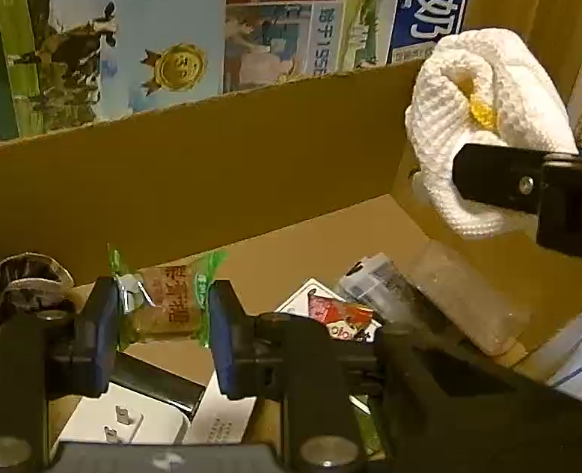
distance from camera to the snack at <170, 299> (m): 0.148
distance from camera to the open box at <182, 168> (m): 0.333
distance from camera to the surface at <331, 93> (m): 0.357
distance from camera to the wrappers at <346, 318> (m): 0.322
distance from camera to the surface at <559, 18> (m): 0.812
distance from camera to the surface at <323, 211> (m): 0.443
far object the surface at <511, 147> vs the surface at <7, 68>: surface at <7, 68>
